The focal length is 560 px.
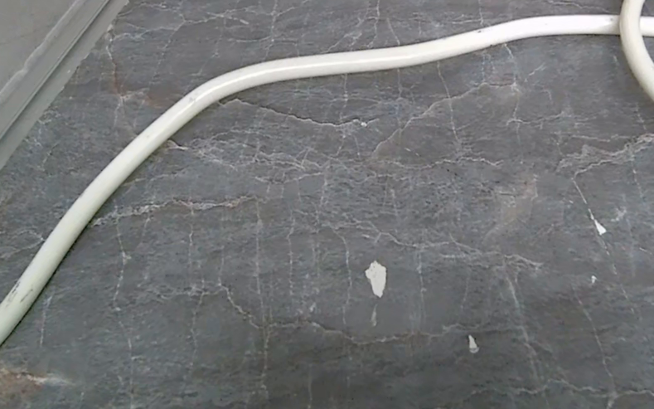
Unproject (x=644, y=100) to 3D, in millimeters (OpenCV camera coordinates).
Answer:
(115, -35, 185)

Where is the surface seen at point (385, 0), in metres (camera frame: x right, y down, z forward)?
(0.027, -0.084, 0.235)

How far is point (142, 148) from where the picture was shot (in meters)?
0.21

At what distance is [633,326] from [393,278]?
0.07 metres

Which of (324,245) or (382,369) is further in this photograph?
(324,245)

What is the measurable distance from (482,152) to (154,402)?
12.3 cm

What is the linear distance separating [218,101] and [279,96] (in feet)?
0.08

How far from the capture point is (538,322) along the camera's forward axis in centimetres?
15.7

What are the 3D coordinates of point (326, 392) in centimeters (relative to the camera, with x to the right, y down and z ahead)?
(0.1, 4.8, 16.1)

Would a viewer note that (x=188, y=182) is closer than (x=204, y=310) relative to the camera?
No

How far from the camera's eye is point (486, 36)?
0.21m

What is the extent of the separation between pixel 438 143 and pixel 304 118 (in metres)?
0.05

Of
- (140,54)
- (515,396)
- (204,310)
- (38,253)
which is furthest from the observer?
(140,54)

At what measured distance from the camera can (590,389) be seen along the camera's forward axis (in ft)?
0.48

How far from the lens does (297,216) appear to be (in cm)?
19.0

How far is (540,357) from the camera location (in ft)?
0.50

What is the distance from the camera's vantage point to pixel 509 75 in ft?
0.66

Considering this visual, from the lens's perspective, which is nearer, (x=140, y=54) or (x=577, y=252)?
(x=577, y=252)

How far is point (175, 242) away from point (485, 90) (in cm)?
12.0

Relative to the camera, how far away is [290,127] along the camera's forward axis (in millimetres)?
210

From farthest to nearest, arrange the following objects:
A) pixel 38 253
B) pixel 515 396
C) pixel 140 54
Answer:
pixel 140 54 → pixel 38 253 → pixel 515 396

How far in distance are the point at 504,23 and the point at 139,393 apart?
17.1 centimetres

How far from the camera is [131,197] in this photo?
0.682ft
